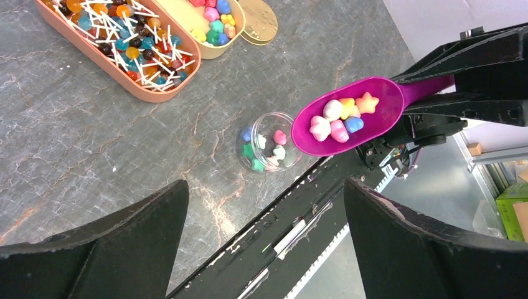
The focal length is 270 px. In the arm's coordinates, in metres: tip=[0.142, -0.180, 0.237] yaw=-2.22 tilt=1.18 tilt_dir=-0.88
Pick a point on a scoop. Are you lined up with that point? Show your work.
Scoop: at (396, 94)
Spot straight below the gripper: (180, 201)
Gap right in the image ≈ 0.159 m
Gap up in the image ≈ 0.097 m
Image right, in the arm's axes = (cos(yaw), sin(yaw)) = (cos(-2.22), sin(-2.22)) = (-0.605, -0.797)
Image up, in the arm's axes = (-sin(yaw), cos(yaw)) = (0.797, -0.605)
Move = gap right × image right + gap up × image up = 0.159 × (-0.605, -0.797) + 0.097 × (0.797, -0.605) = (-0.019, -0.185) m
Goal = tip + move = (0.142, -0.180) + (-0.019, -0.185) = (0.123, -0.365) m
Distance to move = √((-0.019)² + (-0.185)²) = 0.186 m
Lined up (within 0.02 m)? 0.186 ≥ 0.02, so no
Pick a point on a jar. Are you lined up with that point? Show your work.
Jar: at (274, 157)
Spot straight below the gripper: (180, 201)
Gap right in the image ≈ 0.136 m
Gap up in the image ≈ 0.071 m
Image right, in the arm's axes = (cos(yaw), sin(yaw)) = (cos(-2.22), sin(-2.22)) = (-0.605, -0.797)
Image up, in the arm's axes = (-sin(yaw), cos(yaw)) = (0.797, -0.605)
Move = gap right × image right + gap up × image up = 0.136 × (-0.605, -0.797) + 0.071 × (0.797, -0.605) = (-0.026, -0.151) m
Goal = tip + move = (0.142, -0.180) + (-0.026, -0.151) = (0.116, -0.331) m
Distance to move = √((-0.026)² + (-0.151)²) = 0.153 m
Lined up (within 0.02 m)? 0.153 ≥ 0.02, so no
